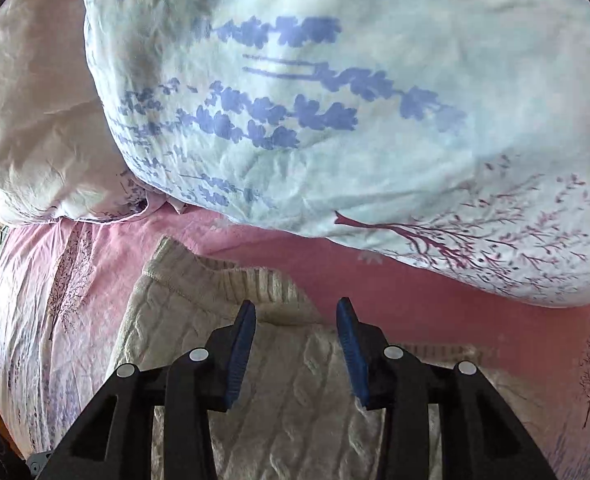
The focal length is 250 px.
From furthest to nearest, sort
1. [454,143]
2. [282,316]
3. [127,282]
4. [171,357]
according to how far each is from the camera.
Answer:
[127,282]
[282,316]
[171,357]
[454,143]

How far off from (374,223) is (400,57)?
60 mm

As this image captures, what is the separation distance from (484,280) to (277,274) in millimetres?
112

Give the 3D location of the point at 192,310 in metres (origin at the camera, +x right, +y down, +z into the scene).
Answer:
(-0.058, 0.040, 0.131)

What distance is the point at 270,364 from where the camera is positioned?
121mm

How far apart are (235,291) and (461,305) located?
143 millimetres

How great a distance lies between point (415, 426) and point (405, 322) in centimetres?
9.9

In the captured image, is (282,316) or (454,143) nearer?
(454,143)

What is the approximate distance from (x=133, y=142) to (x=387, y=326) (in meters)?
0.17

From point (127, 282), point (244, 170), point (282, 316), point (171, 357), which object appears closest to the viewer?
point (244, 170)

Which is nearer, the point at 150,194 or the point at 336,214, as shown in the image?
the point at 336,214

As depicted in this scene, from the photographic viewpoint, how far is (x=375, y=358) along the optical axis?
0.244ft

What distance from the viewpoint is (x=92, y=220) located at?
189mm

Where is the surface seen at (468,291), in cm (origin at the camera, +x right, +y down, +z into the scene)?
(11.4, 3.4, 13.6)

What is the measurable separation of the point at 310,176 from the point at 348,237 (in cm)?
4.1

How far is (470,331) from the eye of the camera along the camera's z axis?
125 mm

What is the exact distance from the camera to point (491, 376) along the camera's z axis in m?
0.11

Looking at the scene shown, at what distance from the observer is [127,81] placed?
2.63 inches

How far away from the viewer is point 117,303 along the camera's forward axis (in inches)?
6.52

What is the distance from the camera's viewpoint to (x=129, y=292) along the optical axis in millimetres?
169

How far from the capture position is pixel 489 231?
0.07 metres

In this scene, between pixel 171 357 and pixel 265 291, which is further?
pixel 265 291

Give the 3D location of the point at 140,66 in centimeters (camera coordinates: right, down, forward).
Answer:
(-5.5, -6.2, 6.2)
